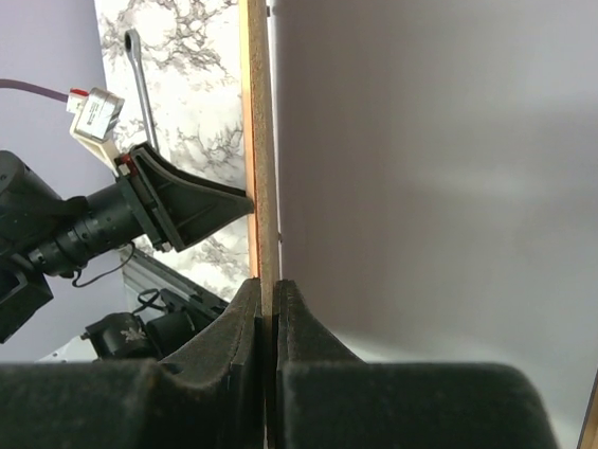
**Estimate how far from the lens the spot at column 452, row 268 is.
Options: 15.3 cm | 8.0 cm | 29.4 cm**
29.4 cm

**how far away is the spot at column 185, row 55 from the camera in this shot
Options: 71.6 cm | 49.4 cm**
49.4 cm

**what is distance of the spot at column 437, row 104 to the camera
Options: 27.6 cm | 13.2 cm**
27.6 cm

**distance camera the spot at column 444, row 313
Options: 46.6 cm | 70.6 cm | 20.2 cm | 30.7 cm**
30.7 cm

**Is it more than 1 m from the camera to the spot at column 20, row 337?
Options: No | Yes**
No

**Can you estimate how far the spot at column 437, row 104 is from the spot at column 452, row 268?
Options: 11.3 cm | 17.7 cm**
11.3 cm

